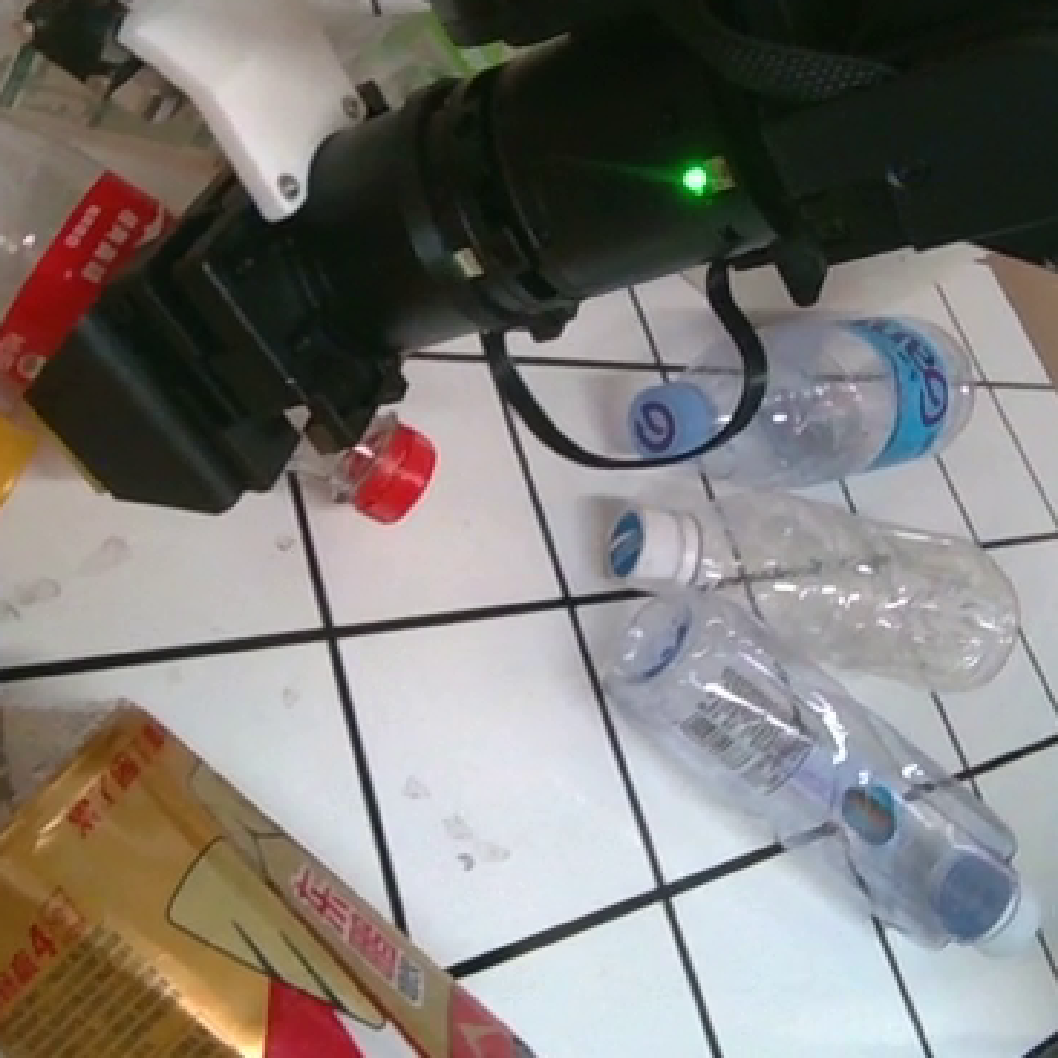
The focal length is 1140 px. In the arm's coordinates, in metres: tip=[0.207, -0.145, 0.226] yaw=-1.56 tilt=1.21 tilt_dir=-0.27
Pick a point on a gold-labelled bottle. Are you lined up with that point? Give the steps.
Gold-labelled bottle: pixel (183, 912)
Where the gripper would land if lowered straight down: left of the picture
Gap right in the picture: about 0.034 m
Gap up in the picture: about 0.022 m
Picture right, in the arm's axes = (cos(yaw), sin(yaw)) = (cos(-1.56), sin(-1.56)) = (0.011, -1.000)
Picture up, in the arm's axes = (-sin(yaw), cos(yaw)) = (1.000, 0.011)
Move = gap right * picture right + gap up * picture up = 0.034 * (0.011, -1.000) + 0.022 * (1.000, 0.011) = (0.022, -0.034) m
New position = tip + move = (0.207, -0.145) + (0.022, -0.034) = (0.229, -0.179) m
Length of the move = sqrt(0.022^2 + (-0.034)^2) = 0.040 m
Lined up (within 0.02 m)? 0.040 >= 0.02, so no
